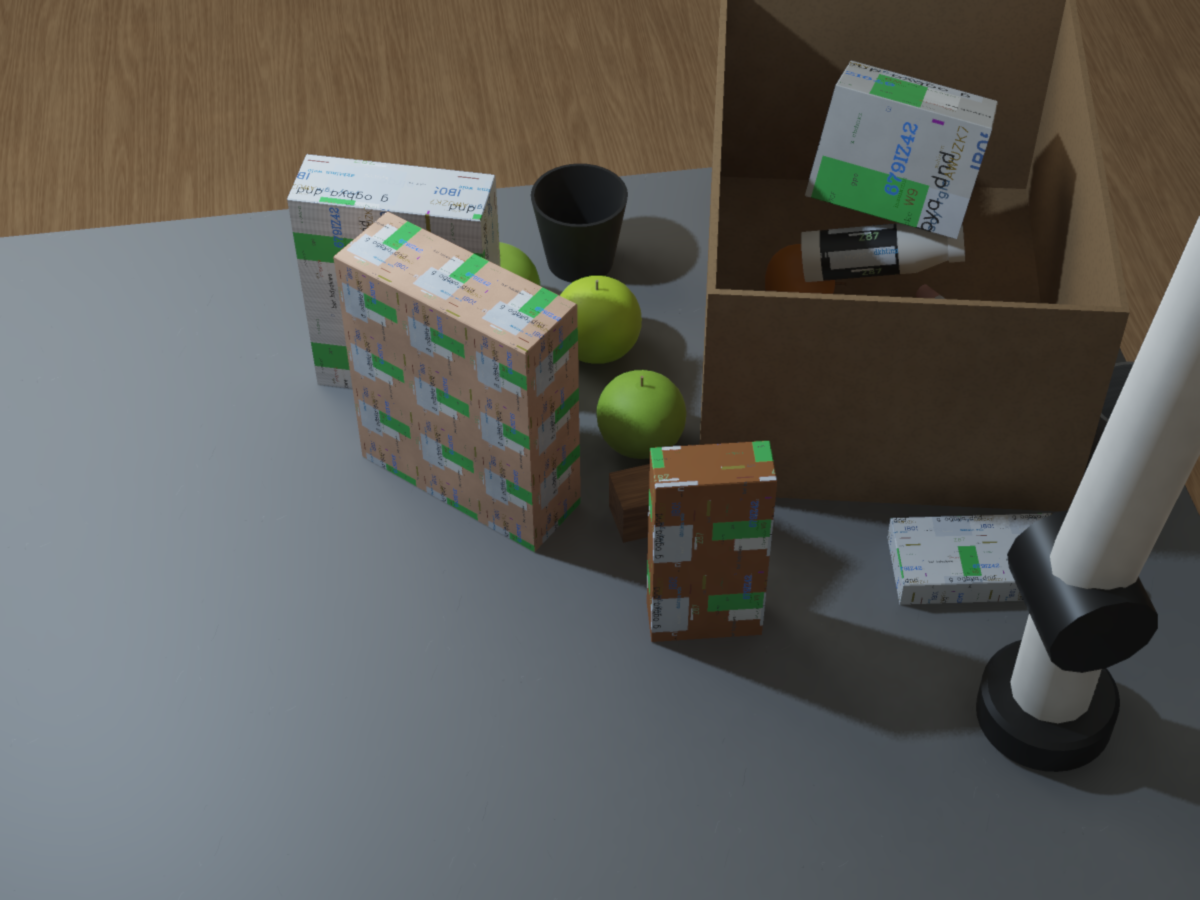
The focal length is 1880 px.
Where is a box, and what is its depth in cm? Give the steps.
Pixel: (463, 378)
Endpoints: (343, 322), (579, 440)
Span in the image = √((579 - 343)² + (440 - 322)²) = 264 px
Physical span ≈ 20.1 cm
Depth = focal length · physical span / span in the image = 1880 · 20.1 / 264 = 143.1 cm
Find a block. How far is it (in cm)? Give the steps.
Pixel: (630, 501)
Endpoints: (629, 469), (629, 540)
Span in the image = 540 - 469 = 71 px
Physical span ≈ 5.6 cm
Depth = focal length · physical span / span in the image = 1880 · 5.6 / 71 = 148.3 cm
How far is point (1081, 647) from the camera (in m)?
1.238
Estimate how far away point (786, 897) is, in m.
1.276
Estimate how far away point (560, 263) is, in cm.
167.0
